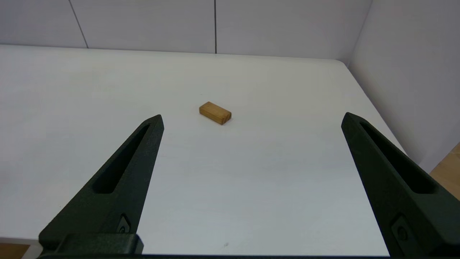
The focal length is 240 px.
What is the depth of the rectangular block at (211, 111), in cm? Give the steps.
Actual size ≈ 5.9 cm
Endpoints: (201, 106), (228, 119)
Size in pixels = √((228 - 201)² + (119 - 106)²) = 30 px
Distance = focal length · actual size / size in pixels = 240 · 5.9 / 30 = 47.2 cm
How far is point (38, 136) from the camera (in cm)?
40.4
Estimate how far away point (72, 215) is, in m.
0.068
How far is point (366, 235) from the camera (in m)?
0.282
